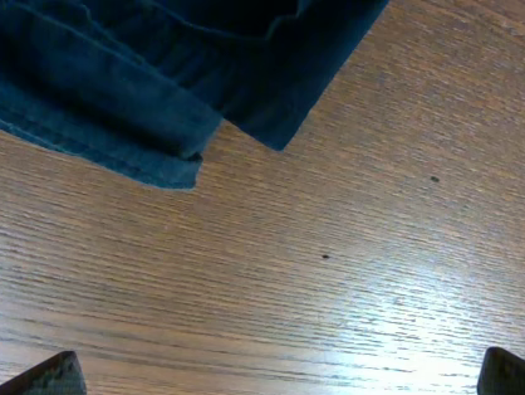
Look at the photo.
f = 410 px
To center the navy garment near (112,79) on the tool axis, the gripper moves 0.04 metres left and 0.06 metres up.
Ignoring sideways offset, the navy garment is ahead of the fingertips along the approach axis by 0.04 metres.
